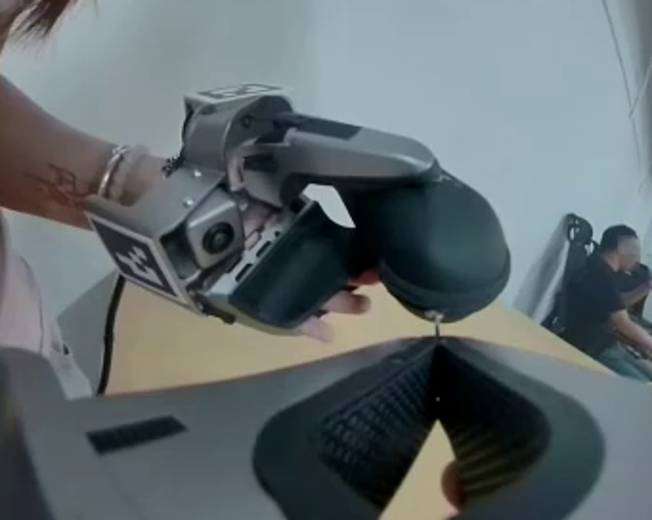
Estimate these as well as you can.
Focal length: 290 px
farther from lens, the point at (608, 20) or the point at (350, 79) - the point at (608, 20)
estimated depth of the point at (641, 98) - 1.04 metres
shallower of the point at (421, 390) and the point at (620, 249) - the point at (421, 390)
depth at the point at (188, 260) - 0.16 metres
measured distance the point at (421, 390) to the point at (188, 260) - 0.13 metres
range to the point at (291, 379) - 0.09 metres
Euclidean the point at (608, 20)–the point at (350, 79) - 1.38 metres
